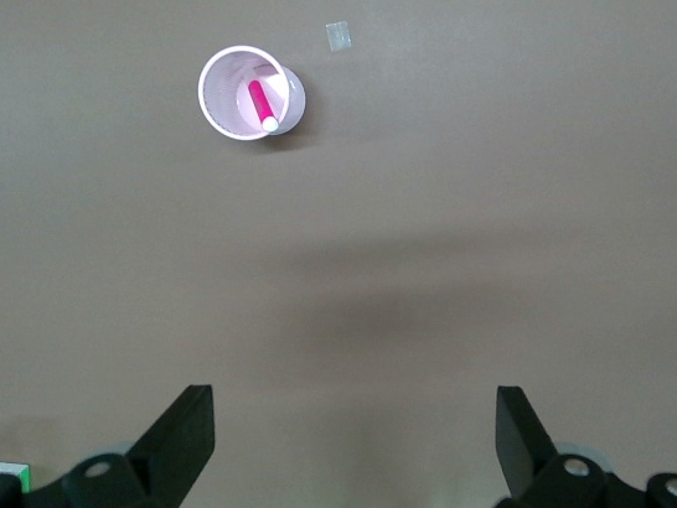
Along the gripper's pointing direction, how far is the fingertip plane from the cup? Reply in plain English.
In the pointing direction, the distance still to close between the jaws and the cup is 36.8 centimeters.

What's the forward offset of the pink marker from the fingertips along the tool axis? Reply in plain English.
Moving straight along its axis, the tool tip reaches the level of the pink marker after 30.5 centimeters.

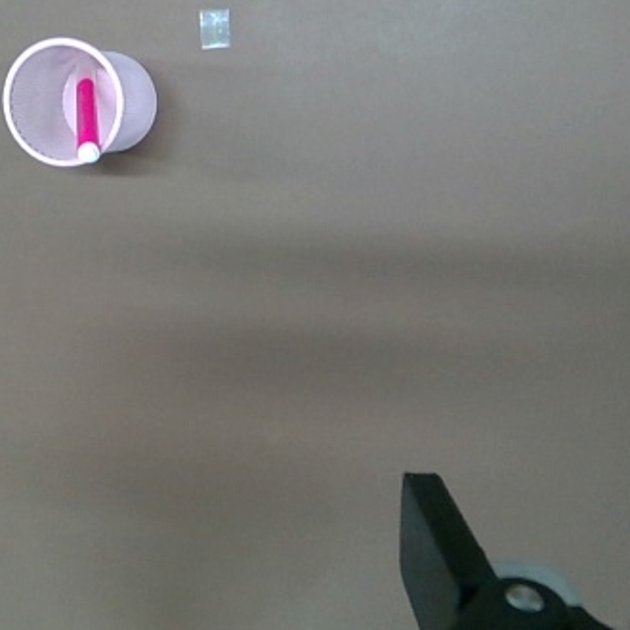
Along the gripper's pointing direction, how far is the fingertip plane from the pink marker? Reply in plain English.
In the pointing direction, the distance still to close between the jaws and the pink marker is 41.5 centimeters.

